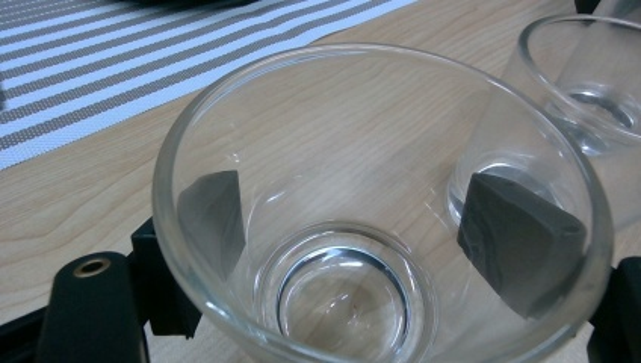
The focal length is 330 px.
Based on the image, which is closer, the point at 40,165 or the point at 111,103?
the point at 40,165

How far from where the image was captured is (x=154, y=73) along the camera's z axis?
22.7 centimetres

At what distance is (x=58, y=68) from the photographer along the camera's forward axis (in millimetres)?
225

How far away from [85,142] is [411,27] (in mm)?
261

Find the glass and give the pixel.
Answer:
(363, 210)

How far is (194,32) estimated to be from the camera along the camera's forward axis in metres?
0.262

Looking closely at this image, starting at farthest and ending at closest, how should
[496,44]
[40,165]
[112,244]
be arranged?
[496,44], [40,165], [112,244]

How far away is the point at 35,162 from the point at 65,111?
41 mm

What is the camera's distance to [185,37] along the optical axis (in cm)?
25.7

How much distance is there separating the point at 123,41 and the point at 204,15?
0.228 feet

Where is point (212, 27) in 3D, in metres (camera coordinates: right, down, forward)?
(-0.088, -0.126, 0.268)

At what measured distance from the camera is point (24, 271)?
0.456ft

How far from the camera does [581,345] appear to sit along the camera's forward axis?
0.380ft

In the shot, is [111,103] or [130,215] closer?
[130,215]

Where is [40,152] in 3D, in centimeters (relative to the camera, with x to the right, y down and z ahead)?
(-15.4, -1.6, 17.9)

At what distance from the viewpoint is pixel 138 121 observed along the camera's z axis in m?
0.197

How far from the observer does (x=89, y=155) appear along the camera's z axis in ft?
0.590

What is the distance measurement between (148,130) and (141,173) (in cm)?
3.3
